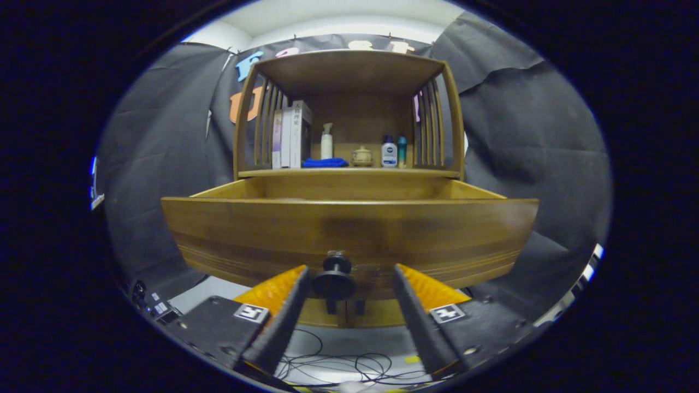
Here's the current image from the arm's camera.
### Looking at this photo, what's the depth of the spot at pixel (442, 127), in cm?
roughly 41.6 cm

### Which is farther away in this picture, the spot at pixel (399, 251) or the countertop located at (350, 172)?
the countertop located at (350, 172)

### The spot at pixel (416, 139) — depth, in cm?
roughly 62.7 cm

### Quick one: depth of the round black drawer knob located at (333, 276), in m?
roughly 0.123 m

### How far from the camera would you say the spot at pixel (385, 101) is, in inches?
roughly 24.5 in

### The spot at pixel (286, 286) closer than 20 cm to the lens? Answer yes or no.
yes

